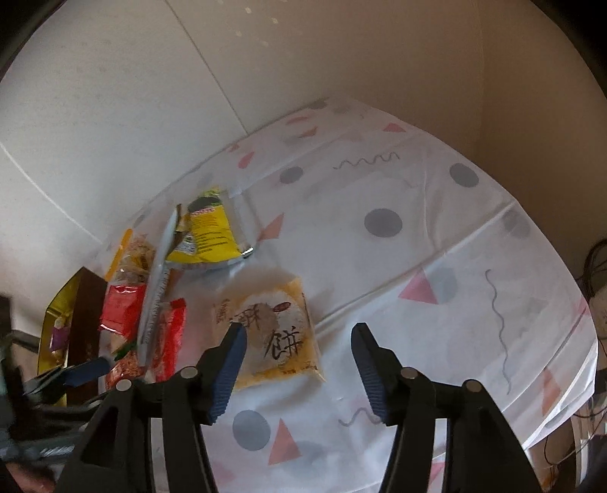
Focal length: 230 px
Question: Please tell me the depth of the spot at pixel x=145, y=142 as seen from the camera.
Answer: 11.1 inches

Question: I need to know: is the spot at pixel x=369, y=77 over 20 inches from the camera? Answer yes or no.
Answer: no

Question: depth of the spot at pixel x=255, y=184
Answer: 9.5 inches

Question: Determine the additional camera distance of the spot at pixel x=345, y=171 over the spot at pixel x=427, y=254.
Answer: 2.5 inches

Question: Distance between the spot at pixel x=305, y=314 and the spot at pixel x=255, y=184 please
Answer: 6.3 inches

